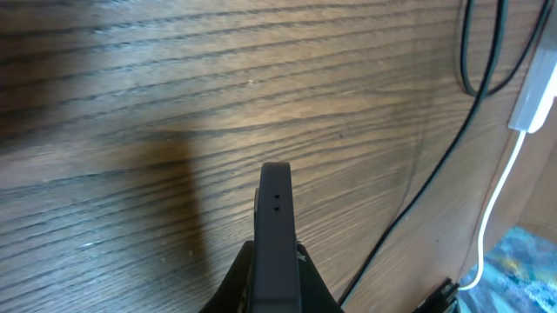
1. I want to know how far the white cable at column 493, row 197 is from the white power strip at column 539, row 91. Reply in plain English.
Approximately 177 mm.
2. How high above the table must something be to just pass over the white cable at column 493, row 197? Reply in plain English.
It reaches 24 mm.
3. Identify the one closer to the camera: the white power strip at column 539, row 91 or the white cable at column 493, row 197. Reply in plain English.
That would be the white power strip.
